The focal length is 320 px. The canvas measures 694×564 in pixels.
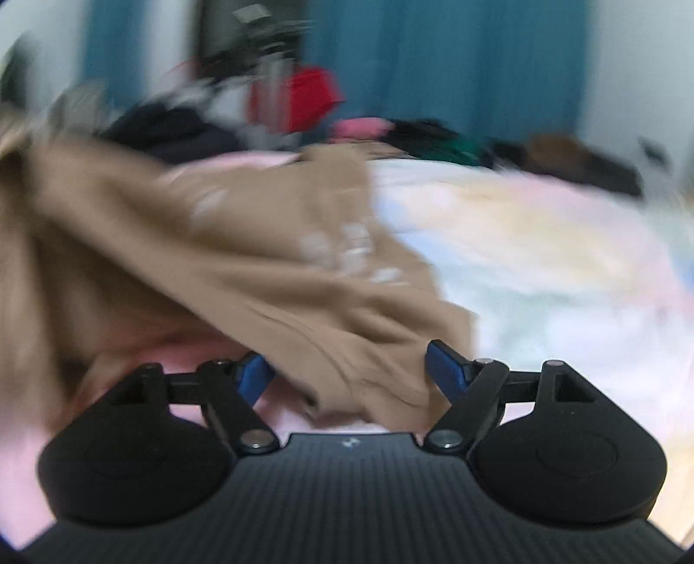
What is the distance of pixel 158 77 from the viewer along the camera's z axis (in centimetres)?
135.7

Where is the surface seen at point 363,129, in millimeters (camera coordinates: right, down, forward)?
(44, -624, 1340)

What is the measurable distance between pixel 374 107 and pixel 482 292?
1.382 metres

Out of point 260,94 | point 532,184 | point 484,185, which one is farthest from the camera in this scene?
point 260,94

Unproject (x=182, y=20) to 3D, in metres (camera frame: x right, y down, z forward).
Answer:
(-0.972, -1.419, 1.211)

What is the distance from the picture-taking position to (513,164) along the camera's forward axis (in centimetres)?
151.5

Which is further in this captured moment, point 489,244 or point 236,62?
point 236,62

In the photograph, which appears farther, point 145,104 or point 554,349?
point 145,104

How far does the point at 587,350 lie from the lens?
8.72 inches

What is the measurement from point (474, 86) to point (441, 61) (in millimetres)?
216

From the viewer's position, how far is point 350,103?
139.9 centimetres

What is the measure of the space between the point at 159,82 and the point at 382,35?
1268mm

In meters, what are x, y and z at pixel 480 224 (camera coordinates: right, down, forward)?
(0.187, -0.067, 0.445)

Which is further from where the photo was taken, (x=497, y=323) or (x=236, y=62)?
(x=236, y=62)

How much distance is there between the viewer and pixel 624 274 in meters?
0.351

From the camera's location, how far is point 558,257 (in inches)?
15.24

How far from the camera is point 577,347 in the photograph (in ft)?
0.743

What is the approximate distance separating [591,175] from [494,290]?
1.476 metres

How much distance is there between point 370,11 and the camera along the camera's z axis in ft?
3.853

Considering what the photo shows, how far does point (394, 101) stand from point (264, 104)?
707 millimetres

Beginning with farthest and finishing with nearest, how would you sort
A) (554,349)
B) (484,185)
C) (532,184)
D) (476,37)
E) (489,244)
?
1. (476,37)
2. (532,184)
3. (484,185)
4. (489,244)
5. (554,349)

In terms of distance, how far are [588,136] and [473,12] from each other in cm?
97.2

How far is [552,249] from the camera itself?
0.405m
